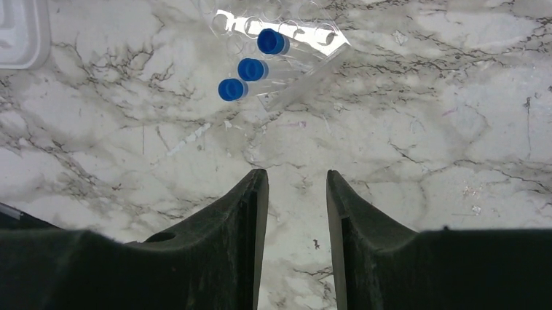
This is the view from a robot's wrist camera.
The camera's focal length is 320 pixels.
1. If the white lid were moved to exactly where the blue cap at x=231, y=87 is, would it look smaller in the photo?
no
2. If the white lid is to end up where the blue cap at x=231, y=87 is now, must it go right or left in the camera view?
right
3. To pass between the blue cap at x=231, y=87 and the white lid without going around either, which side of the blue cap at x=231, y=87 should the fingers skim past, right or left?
left
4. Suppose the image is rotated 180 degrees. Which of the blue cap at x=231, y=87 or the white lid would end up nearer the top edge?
the blue cap
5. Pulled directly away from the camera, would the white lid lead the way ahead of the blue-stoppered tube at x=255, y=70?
yes
